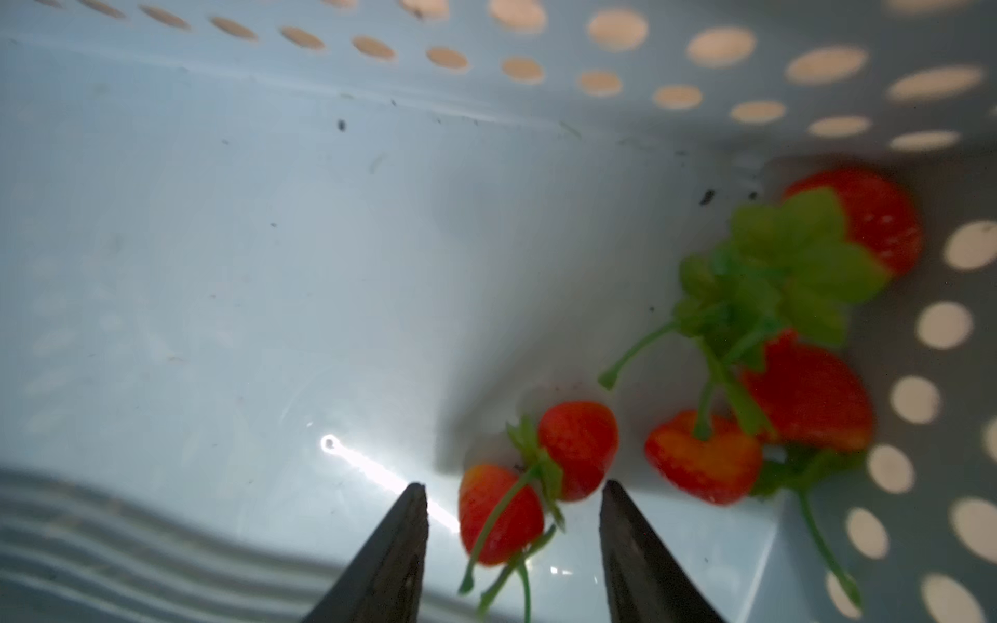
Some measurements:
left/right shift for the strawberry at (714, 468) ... right 0.05 m
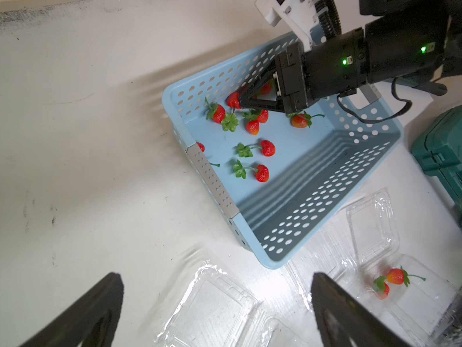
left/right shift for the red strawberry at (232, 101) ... right 0.02 m
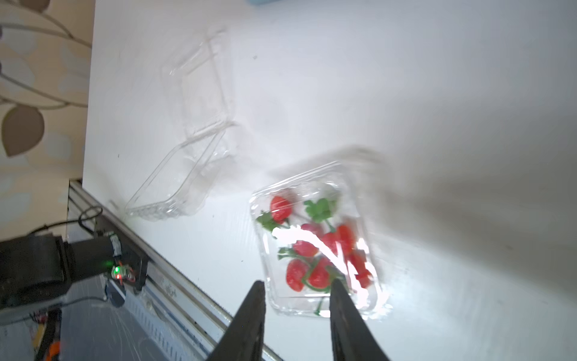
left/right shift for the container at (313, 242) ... right 0.02 m
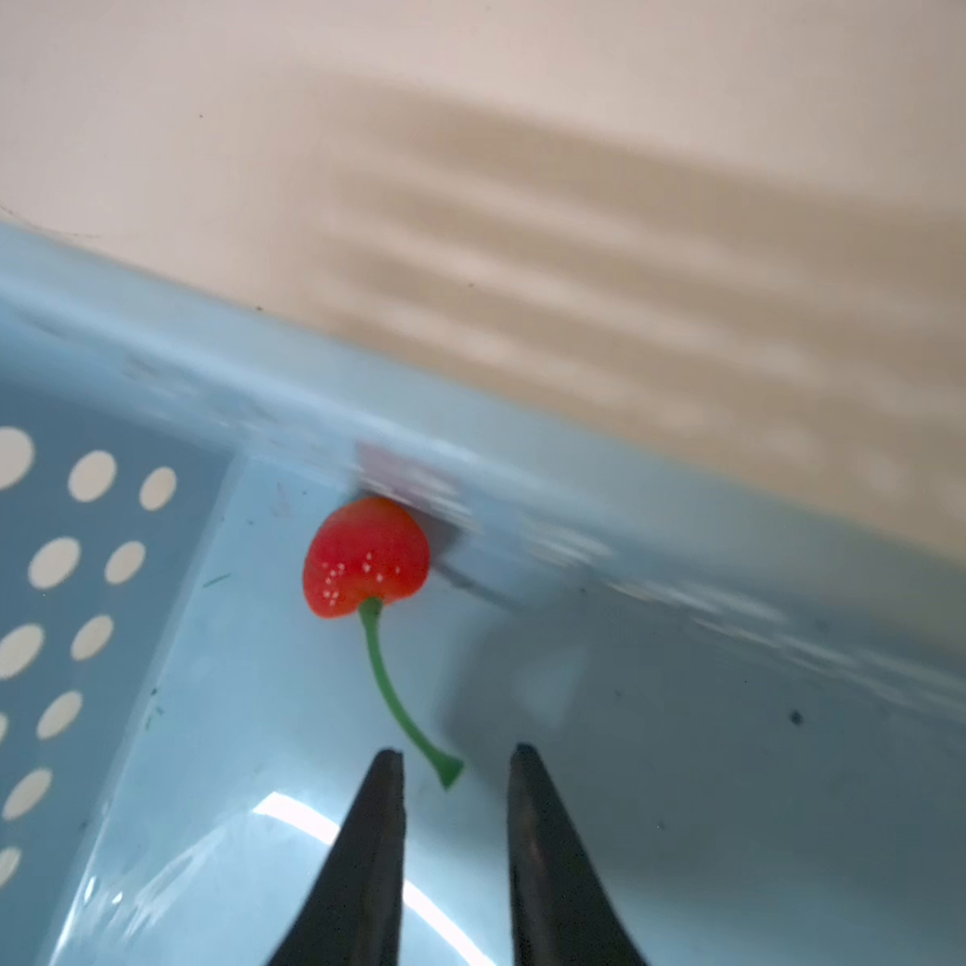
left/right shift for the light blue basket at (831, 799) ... right 0.08 m
